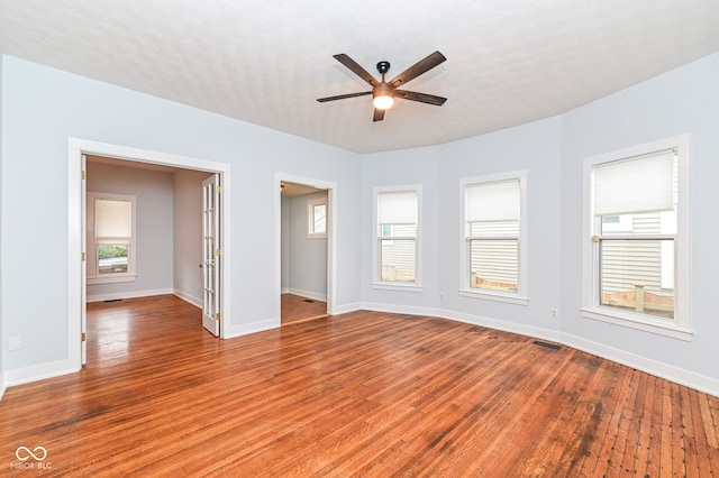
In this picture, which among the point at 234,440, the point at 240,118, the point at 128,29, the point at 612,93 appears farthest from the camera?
the point at 240,118

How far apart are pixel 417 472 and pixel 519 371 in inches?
75.6

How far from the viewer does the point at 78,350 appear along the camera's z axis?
3172 millimetres

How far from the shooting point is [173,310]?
5969 mm

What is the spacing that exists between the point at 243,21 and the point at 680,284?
4.49 meters

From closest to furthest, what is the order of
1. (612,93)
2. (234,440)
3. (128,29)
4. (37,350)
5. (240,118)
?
(234,440) < (128,29) < (37,350) < (612,93) < (240,118)

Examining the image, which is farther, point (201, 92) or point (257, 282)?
point (257, 282)

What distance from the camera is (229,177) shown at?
4.29m

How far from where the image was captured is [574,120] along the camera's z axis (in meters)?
3.99

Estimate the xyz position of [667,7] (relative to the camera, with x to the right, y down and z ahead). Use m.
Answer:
(2.18, -1.64, 2.23)

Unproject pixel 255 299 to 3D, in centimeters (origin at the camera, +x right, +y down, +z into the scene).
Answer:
(-150, 87, 456)

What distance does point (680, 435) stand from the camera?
2.21 meters

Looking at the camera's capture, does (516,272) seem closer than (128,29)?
No

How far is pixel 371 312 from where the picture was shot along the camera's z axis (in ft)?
18.9

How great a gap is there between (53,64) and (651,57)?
5544 mm

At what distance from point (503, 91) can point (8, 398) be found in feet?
17.9

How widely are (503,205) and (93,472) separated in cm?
507

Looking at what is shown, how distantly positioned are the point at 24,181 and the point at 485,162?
18.0ft

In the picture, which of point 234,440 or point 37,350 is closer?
point 234,440

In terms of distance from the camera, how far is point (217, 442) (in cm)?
209

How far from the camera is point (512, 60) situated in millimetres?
2883

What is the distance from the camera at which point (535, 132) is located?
439 cm

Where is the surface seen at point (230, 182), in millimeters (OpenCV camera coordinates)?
(-1755, -774, 4309)
